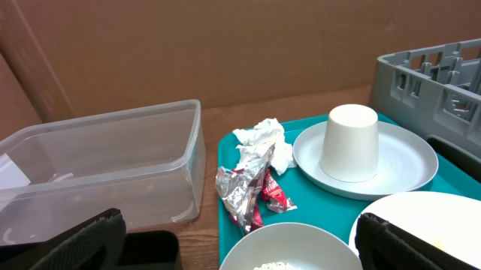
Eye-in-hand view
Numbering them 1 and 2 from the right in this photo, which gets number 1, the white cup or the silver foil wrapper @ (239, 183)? The white cup.
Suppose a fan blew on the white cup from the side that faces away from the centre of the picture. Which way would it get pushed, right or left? Left.
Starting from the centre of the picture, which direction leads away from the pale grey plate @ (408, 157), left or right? Left.
